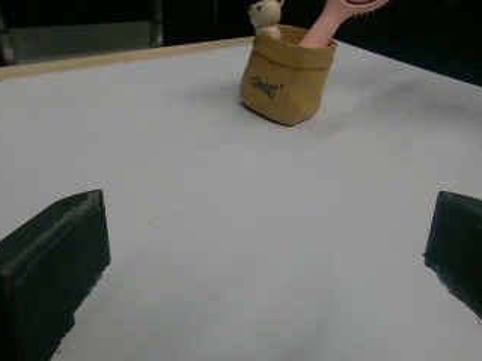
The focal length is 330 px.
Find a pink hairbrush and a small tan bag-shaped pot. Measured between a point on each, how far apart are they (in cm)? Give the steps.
Pink hairbrush: pixel (327, 20), depth ≈ 31.3 cm
Small tan bag-shaped pot: pixel (285, 74), depth ≈ 29.7 cm
Gap in the image plane ≈ 7.3 cm
Depth gap = 31.3 - 29.7 = 1.6 cm
Total distance = √(gap in the image plane² + depth gap²) = √(7.3² + 1.6²) = 7.5 cm
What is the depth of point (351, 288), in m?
0.180
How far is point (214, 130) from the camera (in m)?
0.301
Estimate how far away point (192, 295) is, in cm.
16.2
